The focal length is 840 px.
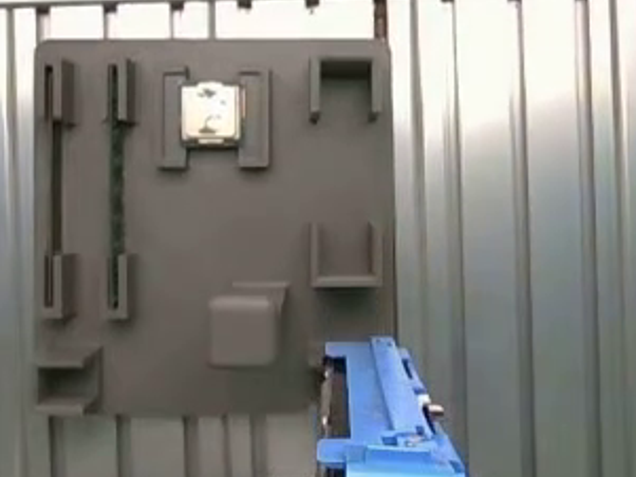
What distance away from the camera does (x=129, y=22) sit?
487mm

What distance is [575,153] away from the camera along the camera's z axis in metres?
0.49

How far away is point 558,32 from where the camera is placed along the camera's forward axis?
0.49 metres

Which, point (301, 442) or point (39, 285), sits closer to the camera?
point (39, 285)

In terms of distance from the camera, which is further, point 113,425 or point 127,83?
point 113,425

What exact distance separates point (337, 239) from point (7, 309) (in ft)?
0.65

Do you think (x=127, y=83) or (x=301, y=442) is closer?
(x=127, y=83)

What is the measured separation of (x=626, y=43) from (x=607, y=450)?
24.3 centimetres

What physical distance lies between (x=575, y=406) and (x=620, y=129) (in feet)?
0.55

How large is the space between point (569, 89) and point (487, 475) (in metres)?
0.23

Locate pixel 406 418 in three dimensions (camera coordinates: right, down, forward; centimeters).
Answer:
(1.8, 3.7, 17.5)

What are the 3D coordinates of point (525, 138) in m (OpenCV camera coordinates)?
(0.123, -0.060, 0.491)

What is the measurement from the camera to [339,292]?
489 mm

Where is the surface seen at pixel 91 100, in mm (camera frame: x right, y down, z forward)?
(-129, -80, 478)

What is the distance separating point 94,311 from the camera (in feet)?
1.59

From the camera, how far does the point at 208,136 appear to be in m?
0.47

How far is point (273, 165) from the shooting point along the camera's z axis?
1.580 feet

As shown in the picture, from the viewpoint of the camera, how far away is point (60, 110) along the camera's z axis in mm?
460

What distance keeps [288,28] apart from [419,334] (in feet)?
0.65

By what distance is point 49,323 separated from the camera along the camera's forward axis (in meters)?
0.48

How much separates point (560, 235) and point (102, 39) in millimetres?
292
